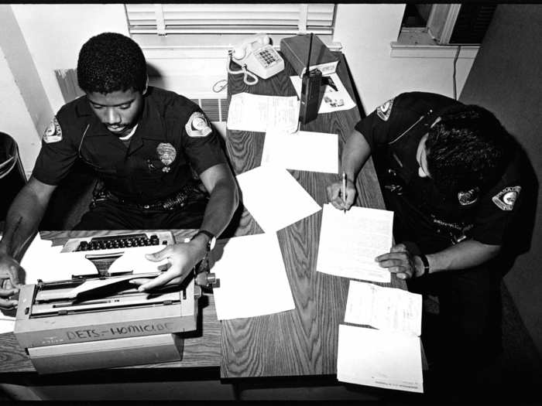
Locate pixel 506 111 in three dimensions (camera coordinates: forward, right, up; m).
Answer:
(2.03, 1.21, 0.47)

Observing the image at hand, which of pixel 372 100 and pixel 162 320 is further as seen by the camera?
pixel 372 100

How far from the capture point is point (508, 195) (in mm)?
1313

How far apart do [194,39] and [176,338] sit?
1.78 metres

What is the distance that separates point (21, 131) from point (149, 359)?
183 cm

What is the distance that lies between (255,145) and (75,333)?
97 cm

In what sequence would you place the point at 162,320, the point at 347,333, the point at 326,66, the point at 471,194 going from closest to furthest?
1. the point at 162,320
2. the point at 347,333
3. the point at 471,194
4. the point at 326,66

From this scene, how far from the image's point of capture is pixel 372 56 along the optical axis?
7.72 feet

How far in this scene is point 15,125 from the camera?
2230 mm

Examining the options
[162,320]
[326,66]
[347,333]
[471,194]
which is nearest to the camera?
[162,320]

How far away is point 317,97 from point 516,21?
117 cm

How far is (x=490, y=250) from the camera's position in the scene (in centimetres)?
142

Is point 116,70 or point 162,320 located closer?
point 162,320

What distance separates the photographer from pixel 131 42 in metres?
1.27

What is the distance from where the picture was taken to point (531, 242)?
1876 mm

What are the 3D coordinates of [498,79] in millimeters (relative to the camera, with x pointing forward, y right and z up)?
(2117, 1215, 663)

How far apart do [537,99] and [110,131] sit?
72.9 inches

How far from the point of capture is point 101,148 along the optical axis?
1.46 metres

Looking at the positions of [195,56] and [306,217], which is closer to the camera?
[306,217]

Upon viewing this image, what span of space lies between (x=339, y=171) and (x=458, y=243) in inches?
20.5

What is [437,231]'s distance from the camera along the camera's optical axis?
1.62m

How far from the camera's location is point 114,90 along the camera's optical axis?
1.21m

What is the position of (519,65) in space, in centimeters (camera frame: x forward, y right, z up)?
(195, 122, 68)
